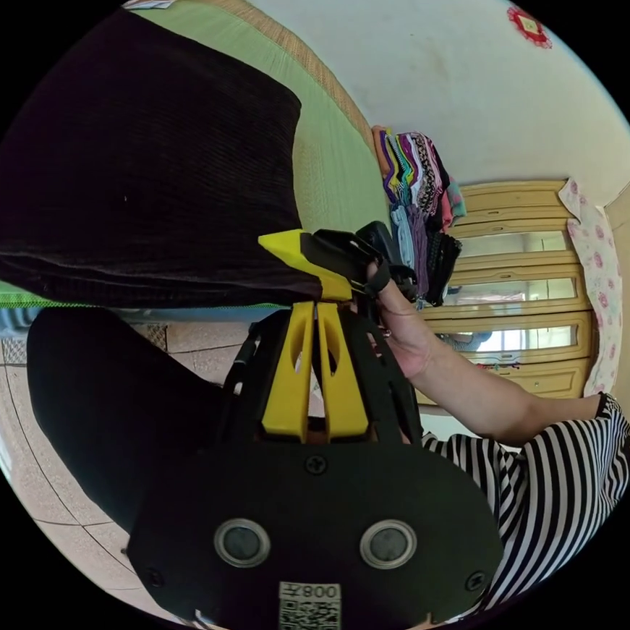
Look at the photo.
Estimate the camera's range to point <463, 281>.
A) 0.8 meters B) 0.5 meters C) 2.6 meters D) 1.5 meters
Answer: D
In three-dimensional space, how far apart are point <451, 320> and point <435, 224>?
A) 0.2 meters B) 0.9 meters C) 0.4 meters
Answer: B
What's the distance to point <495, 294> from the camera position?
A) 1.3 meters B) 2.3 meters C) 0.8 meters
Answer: A
